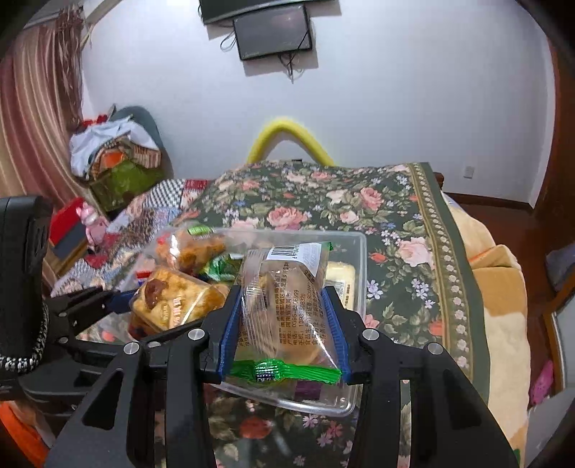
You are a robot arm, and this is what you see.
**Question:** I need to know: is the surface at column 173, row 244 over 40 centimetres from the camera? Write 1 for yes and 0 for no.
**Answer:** 0

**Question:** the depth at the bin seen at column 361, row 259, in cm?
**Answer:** approx. 18.2 centimetres

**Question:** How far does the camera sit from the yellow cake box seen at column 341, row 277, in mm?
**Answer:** approx. 185 millimetres

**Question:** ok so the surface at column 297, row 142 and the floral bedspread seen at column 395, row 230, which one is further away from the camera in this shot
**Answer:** the surface at column 297, row 142

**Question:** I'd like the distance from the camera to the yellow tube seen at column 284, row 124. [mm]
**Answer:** approx. 1165 millimetres

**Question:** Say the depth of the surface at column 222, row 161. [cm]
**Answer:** approx. 141.4 centimetres

